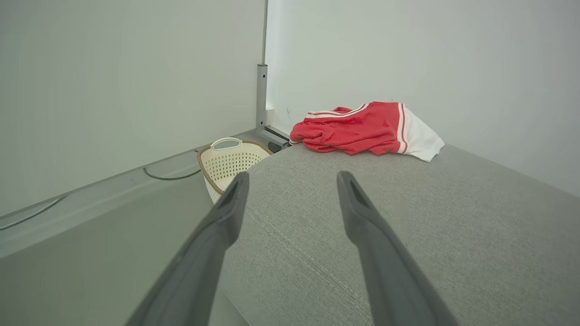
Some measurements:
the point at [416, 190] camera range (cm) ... 33.0
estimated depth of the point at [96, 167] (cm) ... 64.6
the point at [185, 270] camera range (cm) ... 6.1
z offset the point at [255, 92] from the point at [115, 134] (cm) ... 34.1
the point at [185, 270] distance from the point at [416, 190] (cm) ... 34.7
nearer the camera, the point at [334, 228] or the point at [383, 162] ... point at [334, 228]
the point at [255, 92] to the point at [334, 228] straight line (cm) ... 85.9
